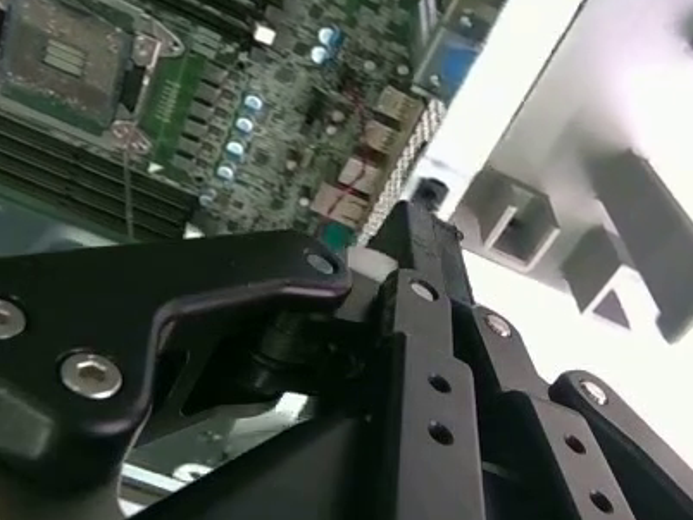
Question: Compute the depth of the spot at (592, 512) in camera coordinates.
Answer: That's 7.8 centimeters.

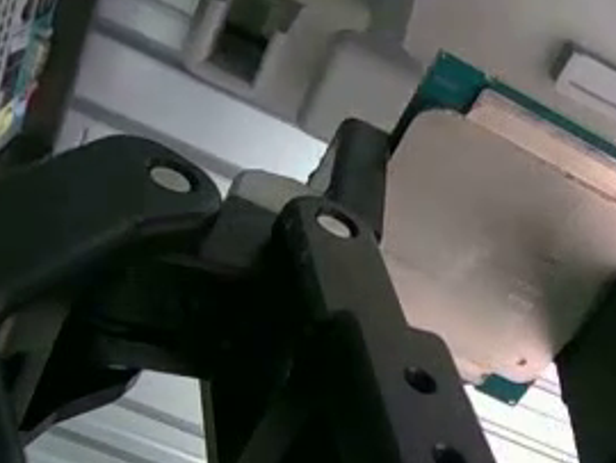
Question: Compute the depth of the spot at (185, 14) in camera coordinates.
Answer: That's 39.6 centimeters.

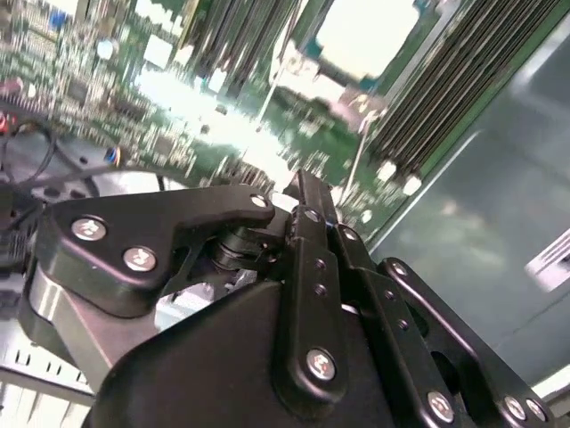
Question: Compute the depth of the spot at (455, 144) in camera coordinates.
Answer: That's 22.9 centimeters.

